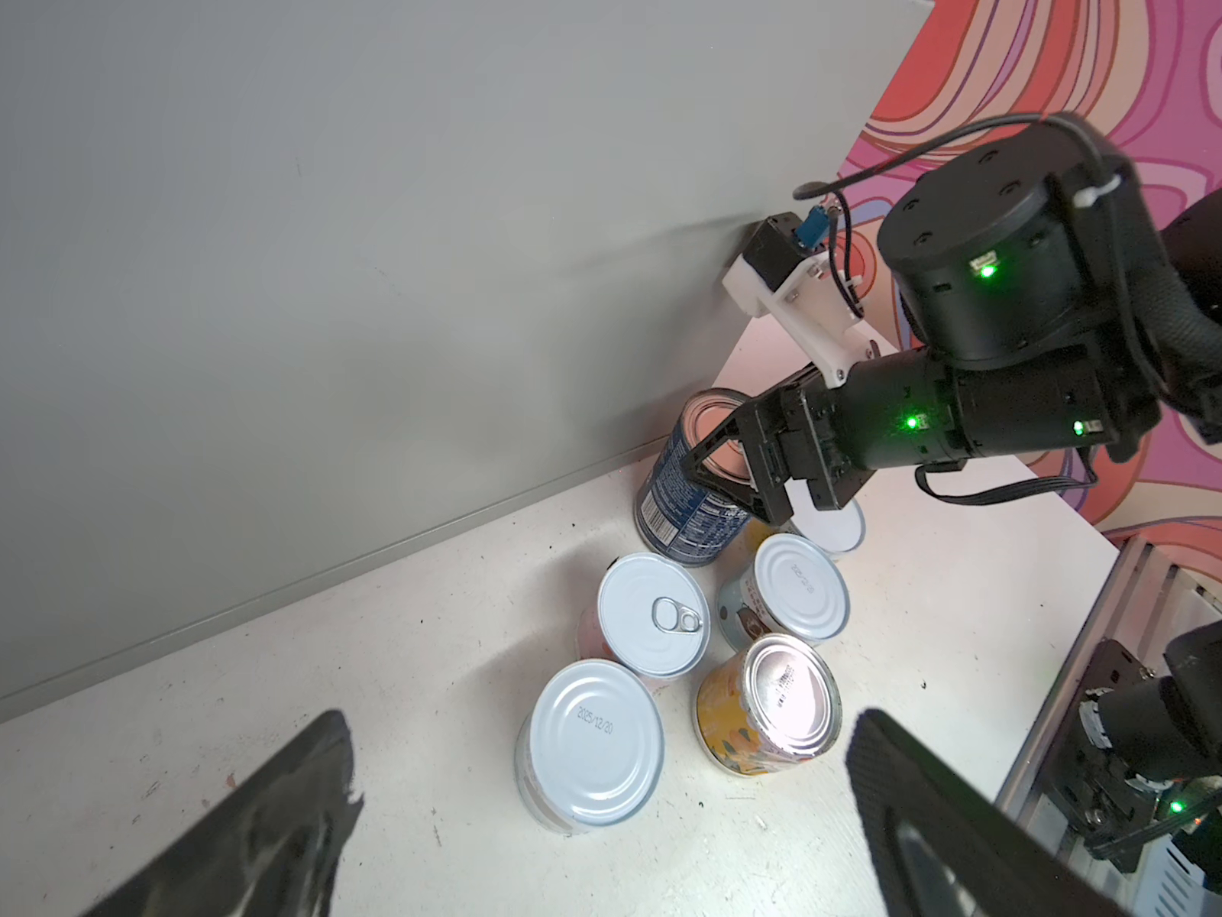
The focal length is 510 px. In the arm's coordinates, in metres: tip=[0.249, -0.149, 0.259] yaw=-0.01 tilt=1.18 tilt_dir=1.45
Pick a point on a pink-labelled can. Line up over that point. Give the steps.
Pink-labelled can: at (645, 619)
Spot straight below the gripper: (476, 857)
Gap right in the picture ≈ 0.082 m
Gap up in the picture ≈ 0.108 m
Picture right, in the arm's axes = (cos(yaw), sin(yaw)) = (cos(-0.01), sin(-0.01)) = (1.000, -0.010)
Picture up, in the arm's axes = (-sin(yaw), cos(yaw)) = (0.010, 1.000)
Move = gap right × picture right + gap up × picture up = 0.082 × (1.000, -0.010) + 0.108 × (0.010, 1.000) = (0.083, 0.107) m
Target = tip + move = (0.249, -0.149) + (0.083, 0.107) = (0.332, -0.042) m
Length of the move = √(0.083² + 0.107²) = 0.135 m
Lined up before moving (within 0.02 m)? 0.135 ≥ 0.02, so no
